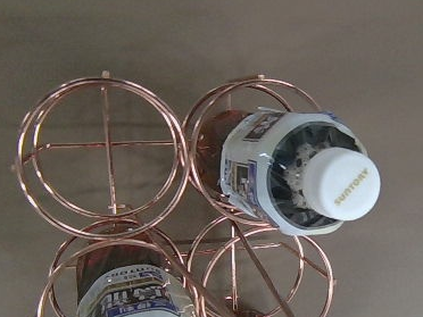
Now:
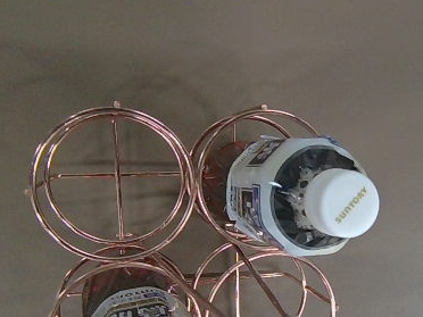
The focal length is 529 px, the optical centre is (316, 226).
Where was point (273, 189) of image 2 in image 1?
moved
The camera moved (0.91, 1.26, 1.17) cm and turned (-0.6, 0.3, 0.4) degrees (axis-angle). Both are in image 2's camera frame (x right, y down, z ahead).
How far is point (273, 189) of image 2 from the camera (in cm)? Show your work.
Same point in image 1: it moved, so can't triangulate
Depth by eye ≈ 27.2 cm
